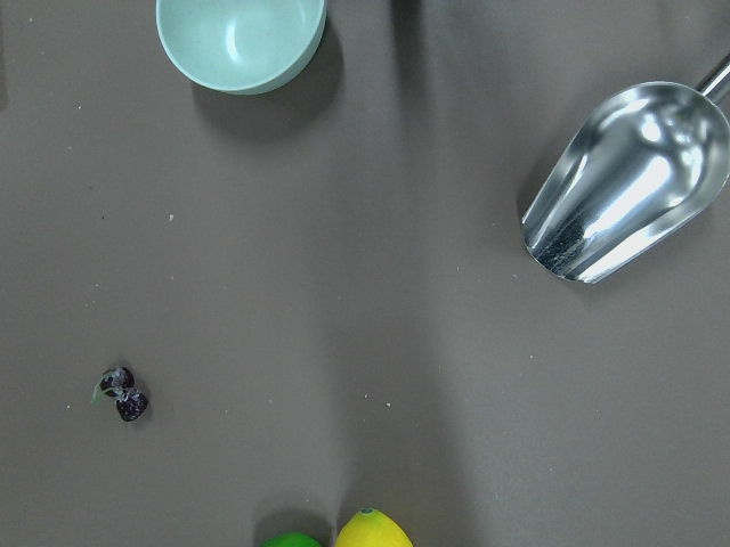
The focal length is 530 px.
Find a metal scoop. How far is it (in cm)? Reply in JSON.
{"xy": [647, 162], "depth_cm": 36.4}
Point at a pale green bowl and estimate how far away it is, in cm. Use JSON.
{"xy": [234, 46], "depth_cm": 44.3}
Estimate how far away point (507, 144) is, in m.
0.407
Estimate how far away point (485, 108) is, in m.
0.410
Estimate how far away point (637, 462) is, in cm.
38.9
